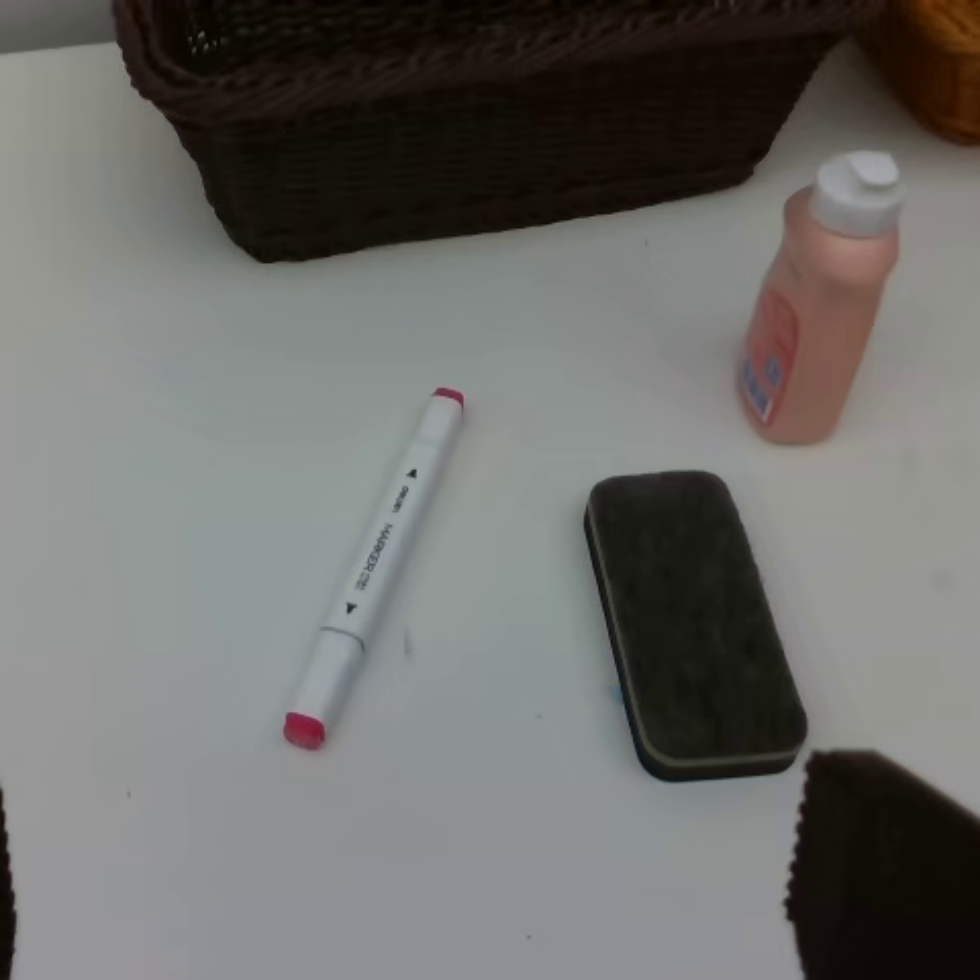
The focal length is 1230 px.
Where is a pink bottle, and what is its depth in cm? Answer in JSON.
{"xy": [821, 297], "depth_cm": 42.5}
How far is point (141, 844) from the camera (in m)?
0.400
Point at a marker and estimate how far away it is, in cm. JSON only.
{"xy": [366, 591], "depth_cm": 44.3}
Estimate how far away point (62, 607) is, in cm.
45.3
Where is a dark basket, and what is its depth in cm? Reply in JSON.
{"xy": [344, 123], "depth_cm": 48.5}
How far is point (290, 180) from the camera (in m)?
0.508
